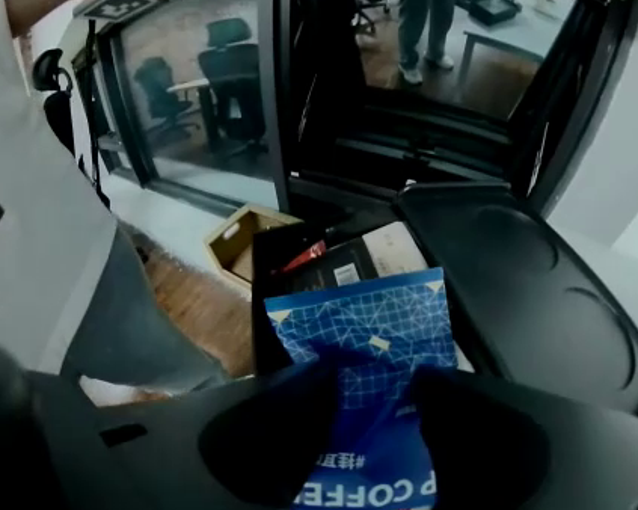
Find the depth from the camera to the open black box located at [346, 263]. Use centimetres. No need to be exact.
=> Somewhere near 19 centimetres.
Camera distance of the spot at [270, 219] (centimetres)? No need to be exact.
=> About 99 centimetres from the camera.
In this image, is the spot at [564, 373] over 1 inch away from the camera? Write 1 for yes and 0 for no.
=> 1
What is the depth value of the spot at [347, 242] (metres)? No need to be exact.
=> About 0.20 metres from the camera.
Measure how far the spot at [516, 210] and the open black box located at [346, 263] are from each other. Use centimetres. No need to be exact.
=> About 17 centimetres apart.
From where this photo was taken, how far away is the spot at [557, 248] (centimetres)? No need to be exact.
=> Estimated at 12 centimetres.
